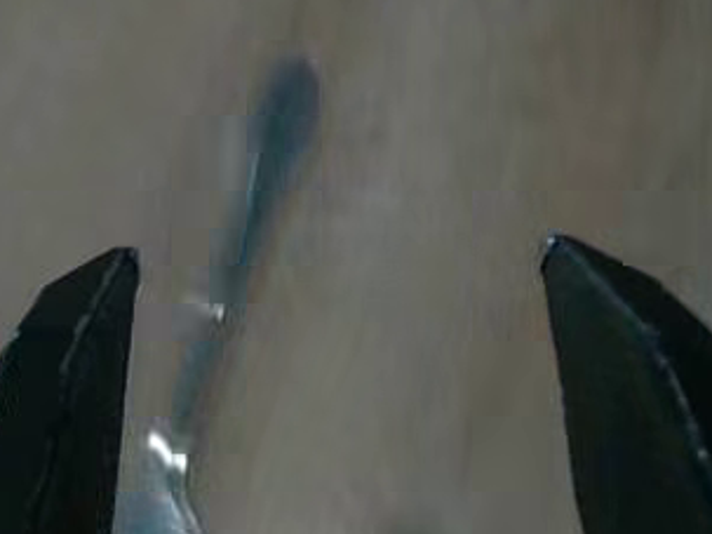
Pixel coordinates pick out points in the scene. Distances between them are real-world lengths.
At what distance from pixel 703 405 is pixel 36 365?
0.06 metres

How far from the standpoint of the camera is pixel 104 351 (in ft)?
0.30

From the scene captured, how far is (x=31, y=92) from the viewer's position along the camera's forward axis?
9.93 inches

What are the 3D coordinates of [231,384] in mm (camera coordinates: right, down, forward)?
(-25, 23, 195)

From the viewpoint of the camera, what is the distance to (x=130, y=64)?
25.2cm

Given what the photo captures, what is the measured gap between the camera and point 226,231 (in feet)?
0.71

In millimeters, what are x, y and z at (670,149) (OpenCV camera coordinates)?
(66, -25, 210)

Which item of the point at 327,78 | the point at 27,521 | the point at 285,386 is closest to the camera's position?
the point at 27,521

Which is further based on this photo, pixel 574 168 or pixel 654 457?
pixel 574 168

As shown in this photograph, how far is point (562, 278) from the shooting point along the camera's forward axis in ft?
0.35

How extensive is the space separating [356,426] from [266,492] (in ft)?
0.07

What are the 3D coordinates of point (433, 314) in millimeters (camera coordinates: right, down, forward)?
(15, 9, 196)

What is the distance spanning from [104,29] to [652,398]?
0.21 meters

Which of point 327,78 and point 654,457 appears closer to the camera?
point 654,457

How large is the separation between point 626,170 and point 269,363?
0.09 metres

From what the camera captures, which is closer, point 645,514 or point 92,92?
point 645,514

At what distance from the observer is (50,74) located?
256 mm

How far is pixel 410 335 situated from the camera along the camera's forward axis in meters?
0.19

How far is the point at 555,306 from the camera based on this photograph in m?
0.11

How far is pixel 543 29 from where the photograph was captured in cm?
23.4

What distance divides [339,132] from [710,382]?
151 millimetres

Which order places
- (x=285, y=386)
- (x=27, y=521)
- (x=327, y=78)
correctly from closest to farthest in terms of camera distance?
(x=27, y=521), (x=285, y=386), (x=327, y=78)
